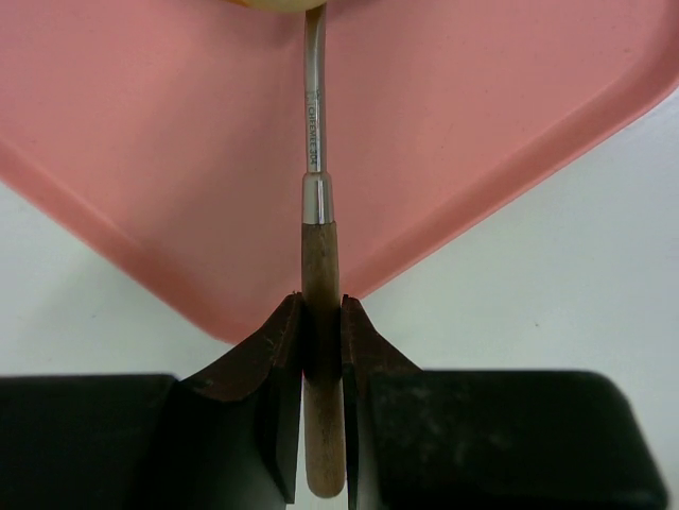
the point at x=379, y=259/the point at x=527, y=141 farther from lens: The point at x=379, y=259.
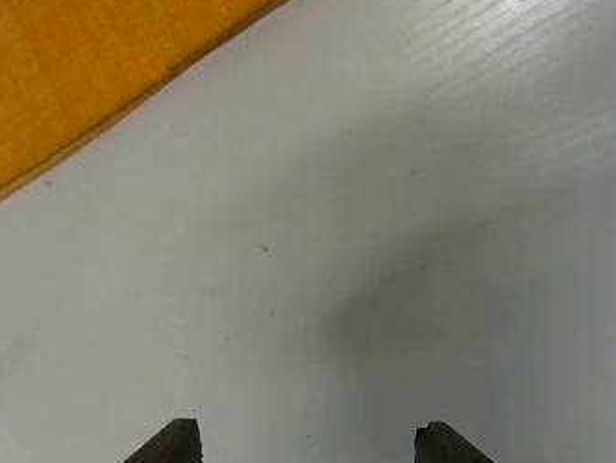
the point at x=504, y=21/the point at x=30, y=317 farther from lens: The point at x=30, y=317.
